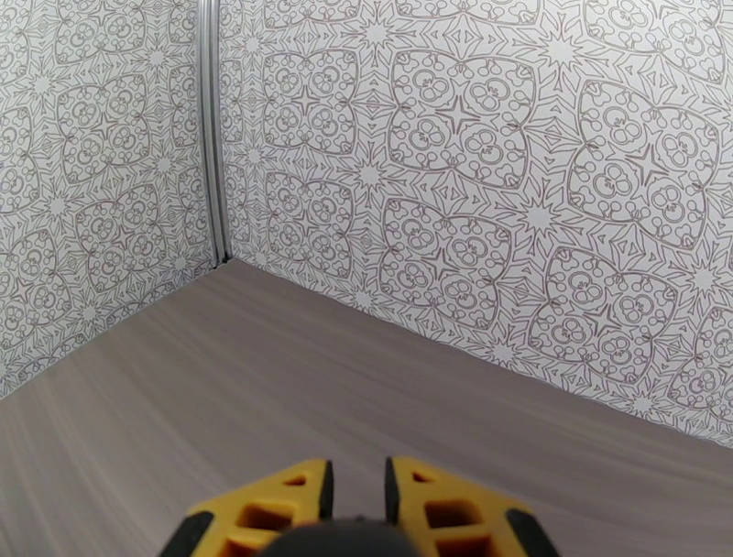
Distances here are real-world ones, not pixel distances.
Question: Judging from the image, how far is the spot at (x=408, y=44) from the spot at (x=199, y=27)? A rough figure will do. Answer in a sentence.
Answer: The segment joining the spot at (x=408, y=44) and the spot at (x=199, y=27) has a length of 42 cm.

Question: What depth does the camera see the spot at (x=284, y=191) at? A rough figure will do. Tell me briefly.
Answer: The spot at (x=284, y=191) sits 64 cm from the camera.

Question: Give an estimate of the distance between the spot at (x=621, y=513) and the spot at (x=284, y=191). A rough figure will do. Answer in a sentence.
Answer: The distance from the spot at (x=621, y=513) to the spot at (x=284, y=191) is 69 cm.

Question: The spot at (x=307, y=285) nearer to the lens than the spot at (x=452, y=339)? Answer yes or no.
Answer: No

